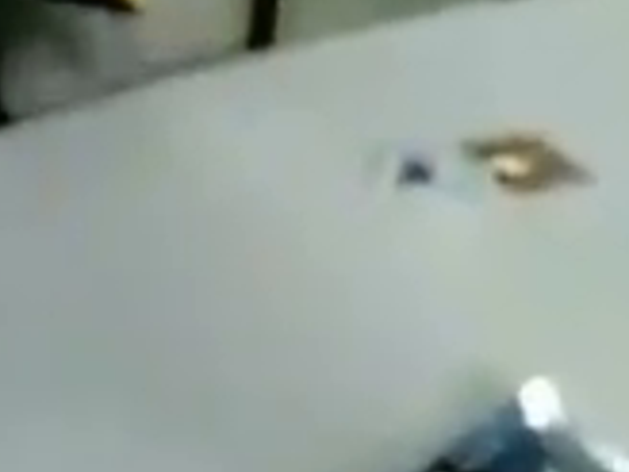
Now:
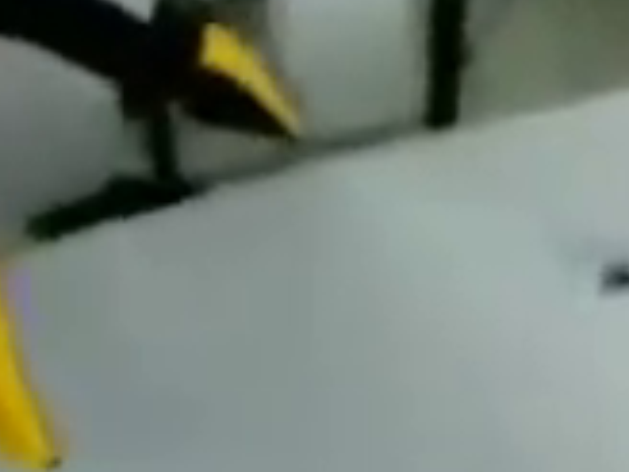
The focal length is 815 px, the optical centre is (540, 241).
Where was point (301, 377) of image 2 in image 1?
[143, 258]
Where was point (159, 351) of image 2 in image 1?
[22, 243]
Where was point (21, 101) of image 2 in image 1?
out of view
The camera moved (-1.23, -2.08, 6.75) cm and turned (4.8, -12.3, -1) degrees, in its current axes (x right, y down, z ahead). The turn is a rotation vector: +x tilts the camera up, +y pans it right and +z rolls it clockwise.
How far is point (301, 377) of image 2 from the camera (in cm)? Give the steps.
Match in image 1: (143, 258)
Lens distortion: too large to triangulate
Depth by eye ≈ 33.8 cm
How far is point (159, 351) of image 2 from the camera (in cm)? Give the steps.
Match in image 1: (22, 243)
Lens distortion: too large to triangulate
Depth by eye ≈ 34.1 cm
